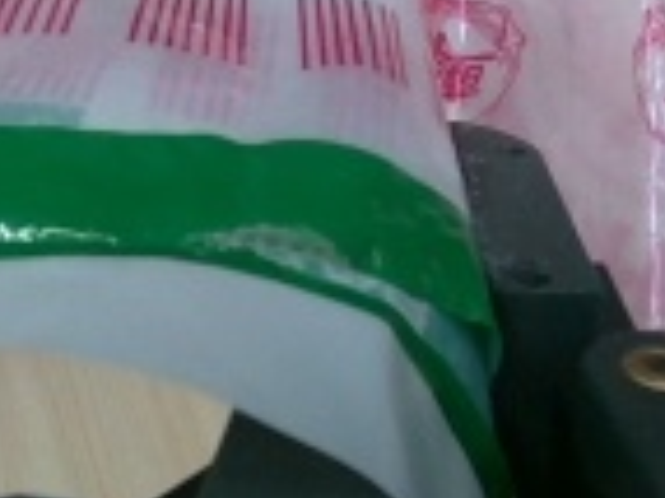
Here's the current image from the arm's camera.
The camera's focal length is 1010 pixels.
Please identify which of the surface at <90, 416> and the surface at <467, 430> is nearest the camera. The surface at <467, 430>.
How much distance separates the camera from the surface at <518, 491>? 8.1 centimetres.
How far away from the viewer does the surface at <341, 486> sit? 6.5 centimetres.
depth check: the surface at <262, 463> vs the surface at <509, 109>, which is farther The surface at <509, 109>.
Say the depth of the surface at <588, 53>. 11.9 centimetres.
